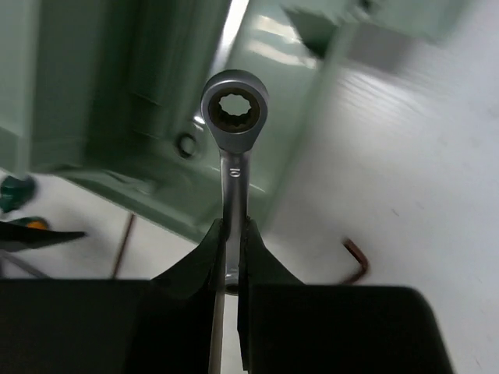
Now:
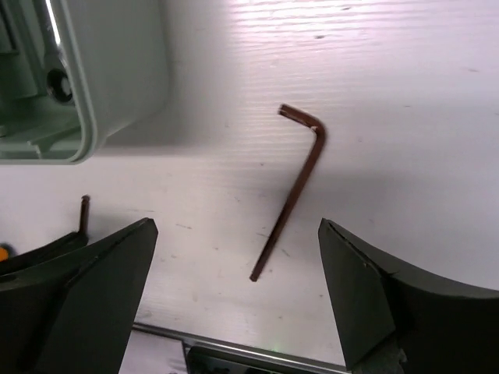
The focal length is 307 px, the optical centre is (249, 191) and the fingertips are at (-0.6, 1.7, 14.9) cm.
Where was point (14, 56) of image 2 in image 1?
[156, 106]
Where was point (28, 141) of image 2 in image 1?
[183, 209]
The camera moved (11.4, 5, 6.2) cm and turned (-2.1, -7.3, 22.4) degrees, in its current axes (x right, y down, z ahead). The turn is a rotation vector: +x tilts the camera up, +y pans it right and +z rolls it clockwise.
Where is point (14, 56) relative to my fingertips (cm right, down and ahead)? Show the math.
Same point in image 1: (156, 106)
Lens distortion: small
With the camera's turn undone = (156, 106) rotated by (2.1, 7.3, -22.4) degrees = (169, 131)
Disparity in x = 169 - 14 = 155 px
Pixels from centre = 169 - 249 = -80 px
Depth = (focal length * move right - pixels from centre * move ahead) / disparity = (307 * 11.4 - (-80) * 6.2) / 155 = (3499.8 - (-496)) / 155 = 3995.8 / 155 = 25.8 cm
Right of the camera ≈ -20.1 cm
Down from the camera ≈ -11.6 cm
Offset = (right, down, depth) - fingertips = (-20.1, -11.6, 25.8) - (-0.6, 1.7, 14.9) = (-19.5, -13.3, 10.9) cm
Between the fingers? no
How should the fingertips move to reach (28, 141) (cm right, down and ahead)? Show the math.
Same point in image 1: (183, 209)
Lens distortion: small
With the camera's turn undone = (183, 209) rotated by (2.1, 7.3, -22.4) degrees = (232, 214)
Disparity in x = 232 - 28 = 204 px
Pixels from centre = 232 - 249 = -17 px
Depth = (focal length * move right - pixels from centre * move ahead) / disparity = (307 * 11.4 - (-17) * 6.2) / 204 = (3499.8 - (-105.4)) / 204 = 3605.2 / 204 = 17.7 cm
Right of the camera ≈ -13.0 cm
Down from the camera ≈ -2.9 cm
Offset = (right, down, depth) - fingertips = (-13.0, -2.9, 17.7) - (-0.6, 1.7, 14.9) = (-12.4, -4.6, 2.8) cm
Between the fingers? no
